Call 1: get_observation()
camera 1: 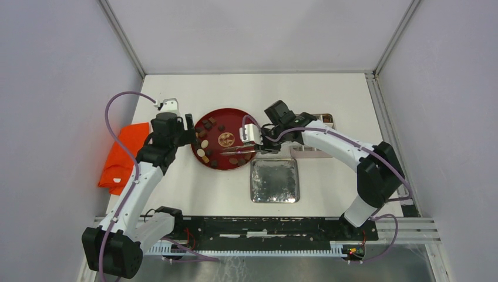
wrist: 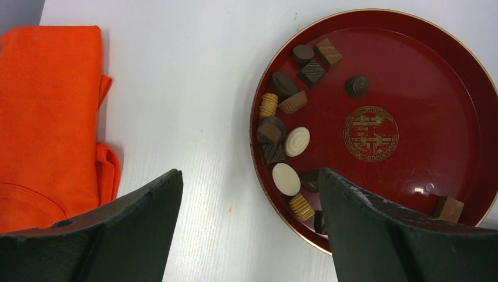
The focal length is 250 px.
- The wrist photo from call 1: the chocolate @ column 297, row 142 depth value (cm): 30.3
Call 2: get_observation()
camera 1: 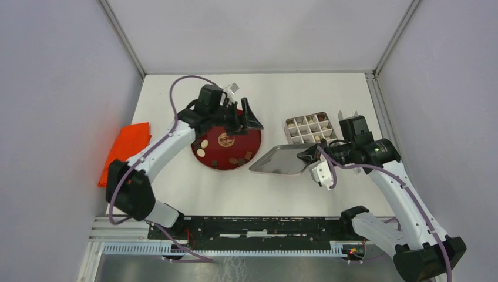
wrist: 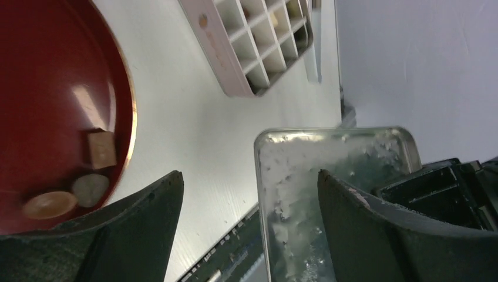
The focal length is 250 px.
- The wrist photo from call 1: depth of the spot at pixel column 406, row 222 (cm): 7.2
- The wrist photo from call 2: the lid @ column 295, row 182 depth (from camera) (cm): 24.8
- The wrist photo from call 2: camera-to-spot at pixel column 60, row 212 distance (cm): 23.5
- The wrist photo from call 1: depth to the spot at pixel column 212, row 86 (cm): 32.1
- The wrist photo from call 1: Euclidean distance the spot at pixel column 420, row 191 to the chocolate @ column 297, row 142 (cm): 16.3
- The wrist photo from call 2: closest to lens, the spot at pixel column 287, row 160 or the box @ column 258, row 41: spot at pixel column 287, row 160
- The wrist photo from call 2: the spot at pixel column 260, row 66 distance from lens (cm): 36.0
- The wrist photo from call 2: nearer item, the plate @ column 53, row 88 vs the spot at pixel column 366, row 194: spot at pixel column 366, row 194
